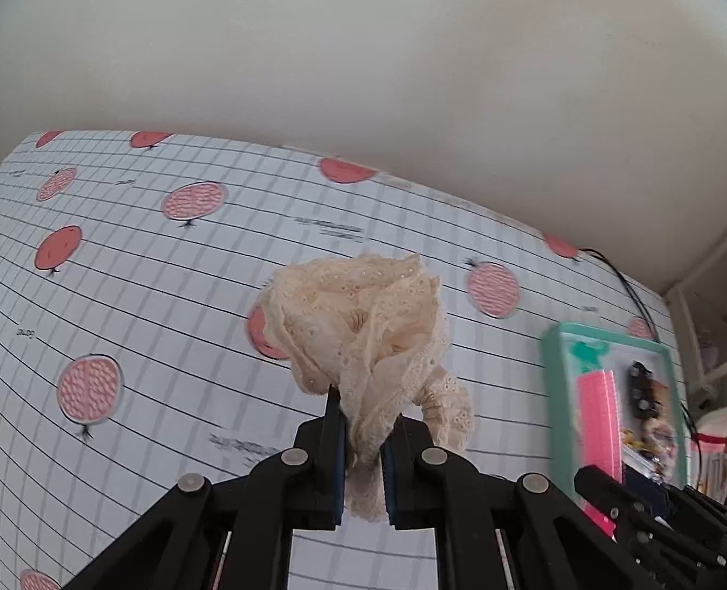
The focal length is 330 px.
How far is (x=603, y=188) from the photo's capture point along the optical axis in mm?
378

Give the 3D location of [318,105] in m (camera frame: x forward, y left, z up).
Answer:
(0.394, 0.060, 0.256)

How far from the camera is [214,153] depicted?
35.2 cm

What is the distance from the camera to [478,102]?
0.35 meters

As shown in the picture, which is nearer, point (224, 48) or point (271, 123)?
point (224, 48)

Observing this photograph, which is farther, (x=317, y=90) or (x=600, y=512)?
(x=317, y=90)

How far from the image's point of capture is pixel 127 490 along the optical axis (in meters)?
0.16

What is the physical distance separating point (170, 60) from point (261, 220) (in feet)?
1.12

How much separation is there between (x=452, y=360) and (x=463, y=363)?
0.034 feet

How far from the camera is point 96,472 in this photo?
15.7 centimetres

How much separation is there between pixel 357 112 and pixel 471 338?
32.1 centimetres

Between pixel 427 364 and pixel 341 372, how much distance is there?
26 millimetres

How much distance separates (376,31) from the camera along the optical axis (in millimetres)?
300

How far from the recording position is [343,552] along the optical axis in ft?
0.56

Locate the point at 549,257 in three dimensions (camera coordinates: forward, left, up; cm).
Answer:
(36.3, -23.0, 4.9)

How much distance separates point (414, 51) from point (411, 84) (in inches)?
1.83

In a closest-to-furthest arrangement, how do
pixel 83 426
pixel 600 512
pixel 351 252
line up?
pixel 600 512 → pixel 83 426 → pixel 351 252

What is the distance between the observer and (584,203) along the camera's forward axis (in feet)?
1.34

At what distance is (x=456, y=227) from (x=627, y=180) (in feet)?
0.99

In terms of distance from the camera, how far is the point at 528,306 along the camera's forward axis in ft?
1.03

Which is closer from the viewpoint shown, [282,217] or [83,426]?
[83,426]

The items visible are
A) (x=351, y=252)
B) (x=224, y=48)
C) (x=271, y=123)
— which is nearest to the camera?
(x=351, y=252)

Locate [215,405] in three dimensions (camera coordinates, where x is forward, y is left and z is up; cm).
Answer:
(20.9, 10.5, -7.8)
